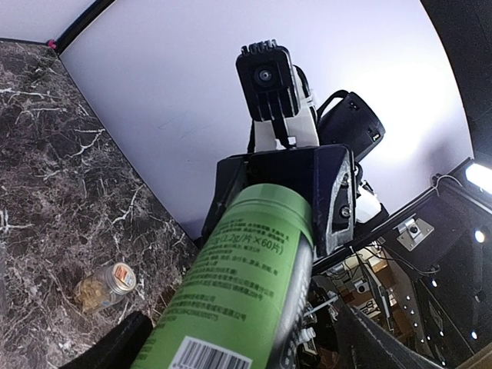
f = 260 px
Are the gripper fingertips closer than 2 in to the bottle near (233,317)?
yes
